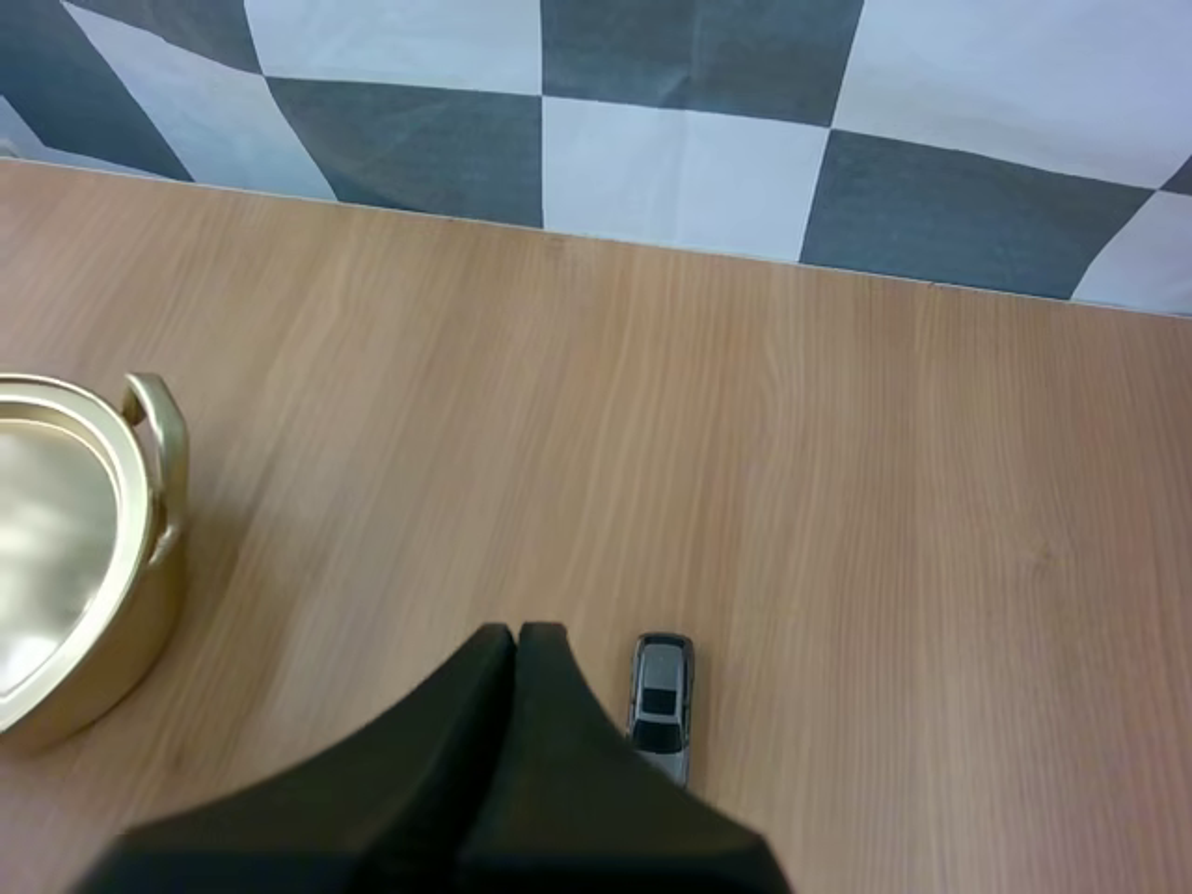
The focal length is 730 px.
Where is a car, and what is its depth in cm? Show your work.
Position in the image: (663, 656)
Edges: (631, 707), (690, 710)
Size in the image = sqrt((690 - 631)^2 + (710 - 707)^2) = 59 px
Physical size: about 2.4 cm
Distance = focal length * physical size / size in the image = 730 * 2.4 / 59 = 29.7 cm
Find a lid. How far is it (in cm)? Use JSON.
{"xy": [77, 494], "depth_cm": 29.2}
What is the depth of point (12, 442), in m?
0.304
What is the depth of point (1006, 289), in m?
0.415
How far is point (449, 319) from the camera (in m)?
0.414
